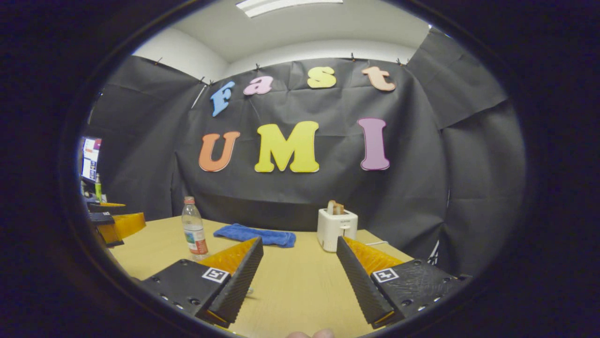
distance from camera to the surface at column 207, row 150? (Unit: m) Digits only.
0.869
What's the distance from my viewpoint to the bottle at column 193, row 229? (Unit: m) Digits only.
0.297
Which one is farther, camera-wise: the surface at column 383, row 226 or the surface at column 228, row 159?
surface at column 228, row 159
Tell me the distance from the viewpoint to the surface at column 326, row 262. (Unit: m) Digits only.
0.400
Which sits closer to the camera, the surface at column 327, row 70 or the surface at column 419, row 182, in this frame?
surface at column 419, row 182
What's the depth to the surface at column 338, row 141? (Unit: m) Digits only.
0.708
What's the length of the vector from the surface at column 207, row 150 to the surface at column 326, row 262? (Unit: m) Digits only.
1.004
